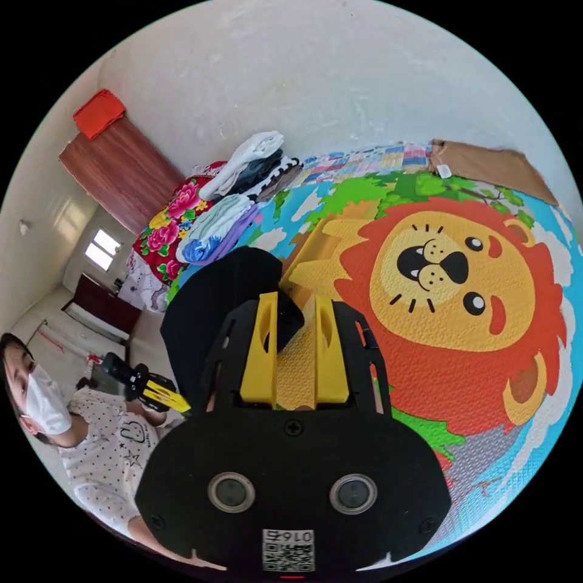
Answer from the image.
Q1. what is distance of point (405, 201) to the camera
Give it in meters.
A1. Looks like 0.306 m.

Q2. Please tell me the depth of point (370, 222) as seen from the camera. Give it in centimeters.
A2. Depth: 32.9 cm.

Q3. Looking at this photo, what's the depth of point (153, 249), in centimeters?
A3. Somewhere near 85.3 cm.

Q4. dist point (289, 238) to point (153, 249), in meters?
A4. About 0.977 m apart.

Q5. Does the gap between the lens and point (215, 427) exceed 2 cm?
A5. yes

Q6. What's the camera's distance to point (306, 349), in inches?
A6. About 10.3 in from the camera.

